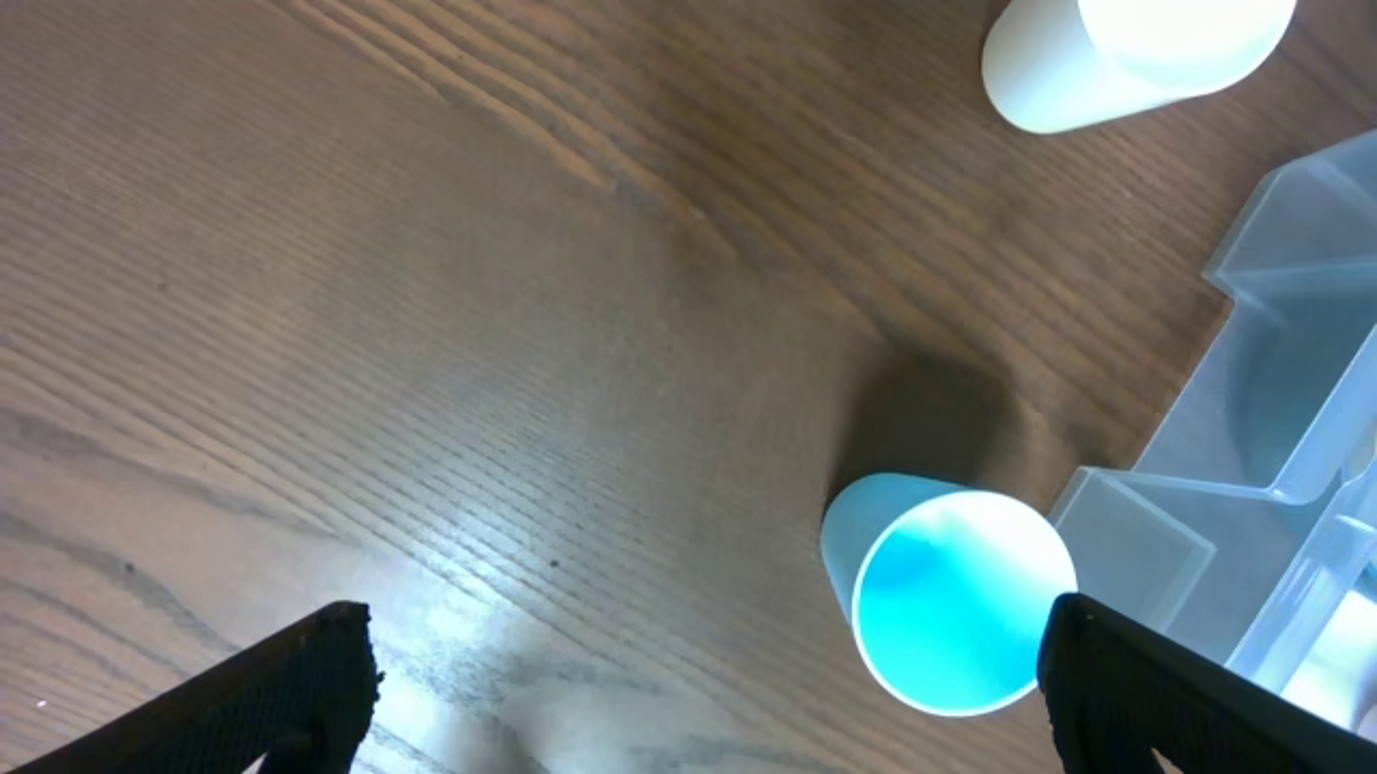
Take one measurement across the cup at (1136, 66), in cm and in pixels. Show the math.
True size ≈ 9.7 cm
Opposite edges: (982, 66), (1257, 66)
Apparent size = 1257 - 982 = 275 px
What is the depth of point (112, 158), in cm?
27.5
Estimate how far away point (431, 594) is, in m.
0.299
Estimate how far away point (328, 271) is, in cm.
28.5
